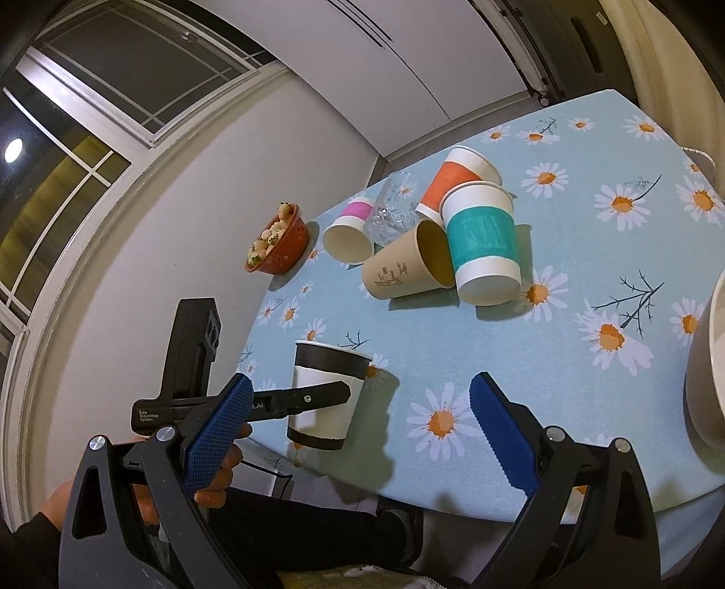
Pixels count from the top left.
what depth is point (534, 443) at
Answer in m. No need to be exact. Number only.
0.06
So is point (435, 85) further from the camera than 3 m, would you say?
no
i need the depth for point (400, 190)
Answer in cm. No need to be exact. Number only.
31
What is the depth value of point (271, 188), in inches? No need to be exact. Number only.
40
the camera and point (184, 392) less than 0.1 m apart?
no
